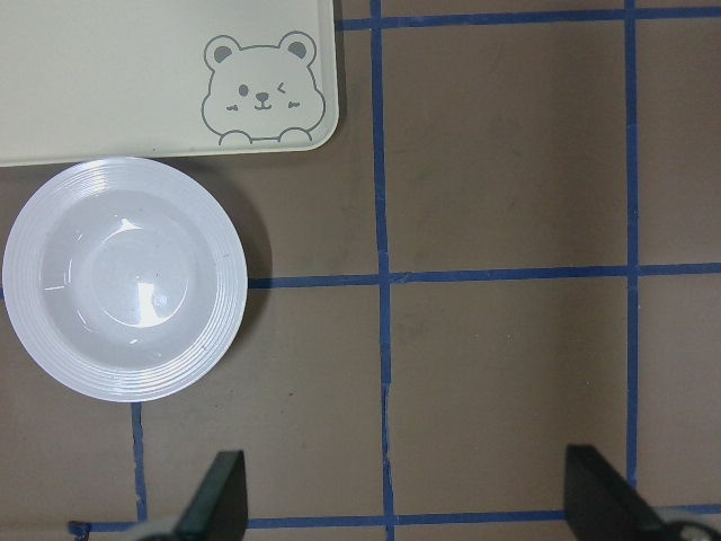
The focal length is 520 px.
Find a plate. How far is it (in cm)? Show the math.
Location: (126, 275)
Endpoints: (125, 158), (125, 400)
Apparent size = 400 − 158 = 242 px
Actual size ≈ 22.1 cm
Depth = focal length × actual size / apparent size = 520 × 22.1 / 242 = 47.5 cm
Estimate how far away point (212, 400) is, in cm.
51.2
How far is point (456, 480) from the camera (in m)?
0.51
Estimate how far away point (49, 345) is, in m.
0.48
